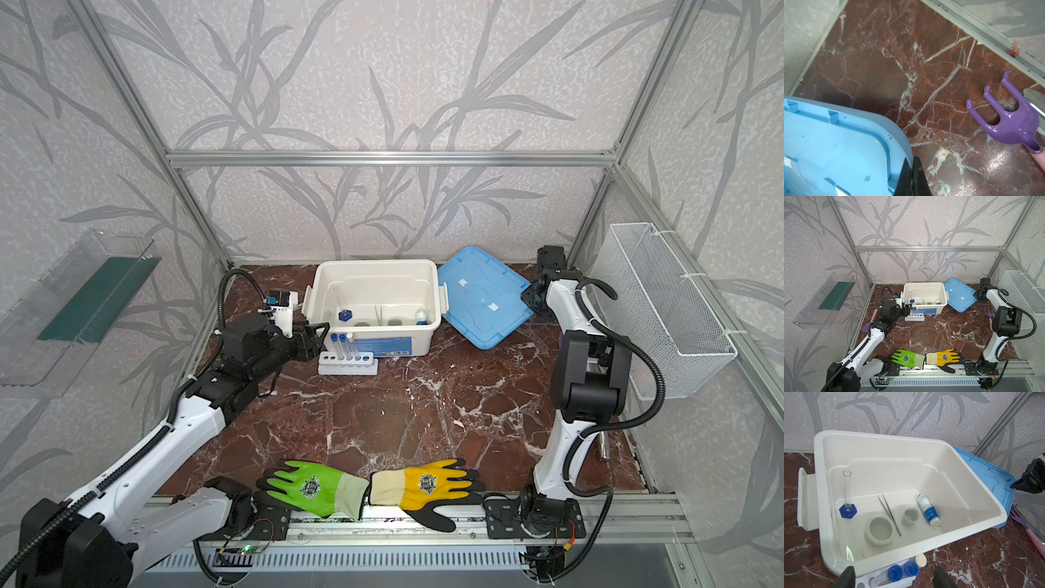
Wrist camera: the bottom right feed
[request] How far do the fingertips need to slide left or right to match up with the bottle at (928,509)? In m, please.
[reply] Right 0.103 m
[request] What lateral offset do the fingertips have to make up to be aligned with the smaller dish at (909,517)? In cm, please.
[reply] Right 4.7 cm
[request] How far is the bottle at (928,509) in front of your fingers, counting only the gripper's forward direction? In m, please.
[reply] 0.280 m
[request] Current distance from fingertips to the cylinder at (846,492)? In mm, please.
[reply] 285 mm
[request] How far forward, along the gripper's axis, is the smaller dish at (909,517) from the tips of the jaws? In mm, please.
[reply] 252 mm
